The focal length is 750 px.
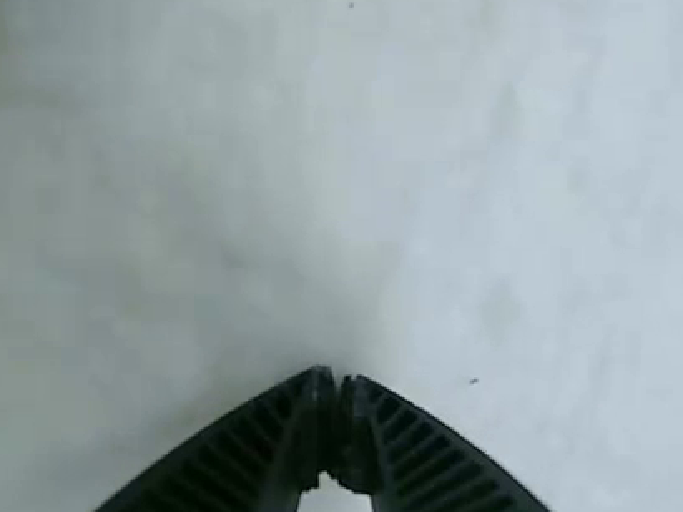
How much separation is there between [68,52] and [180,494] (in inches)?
2.65

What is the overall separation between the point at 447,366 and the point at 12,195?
0.08 meters

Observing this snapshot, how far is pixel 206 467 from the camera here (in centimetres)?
10.0

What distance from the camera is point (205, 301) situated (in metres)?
0.12

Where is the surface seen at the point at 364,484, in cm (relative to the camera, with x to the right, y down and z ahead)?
(0.3, 3.3, 10.9)

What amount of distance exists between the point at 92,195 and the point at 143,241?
11mm

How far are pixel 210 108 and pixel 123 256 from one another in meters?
0.03

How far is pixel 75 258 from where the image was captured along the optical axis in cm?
12.0

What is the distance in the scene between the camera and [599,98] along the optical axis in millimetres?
128

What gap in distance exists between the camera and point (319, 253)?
0.13m

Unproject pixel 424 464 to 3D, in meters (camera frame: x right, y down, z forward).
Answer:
(0.011, 0.028, 0.100)

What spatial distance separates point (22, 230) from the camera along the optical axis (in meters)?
0.12

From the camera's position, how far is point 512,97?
0.414ft

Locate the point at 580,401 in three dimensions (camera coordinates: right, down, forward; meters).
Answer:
(0.045, 0.027, 0.138)

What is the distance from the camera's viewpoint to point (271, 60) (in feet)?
0.39

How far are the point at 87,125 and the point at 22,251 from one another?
0.02 m

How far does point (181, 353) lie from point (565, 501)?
7.8 centimetres

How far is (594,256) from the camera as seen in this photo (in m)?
0.13
